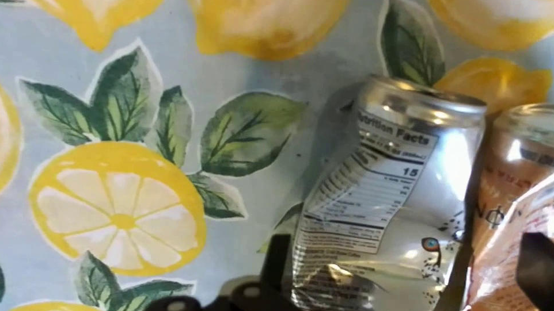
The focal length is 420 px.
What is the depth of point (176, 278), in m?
0.232
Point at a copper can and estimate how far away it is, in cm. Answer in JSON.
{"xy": [528, 202], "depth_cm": 20.0}
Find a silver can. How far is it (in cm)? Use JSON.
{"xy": [389, 211], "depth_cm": 19.4}
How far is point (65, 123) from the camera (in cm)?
19.5
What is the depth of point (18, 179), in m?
0.201
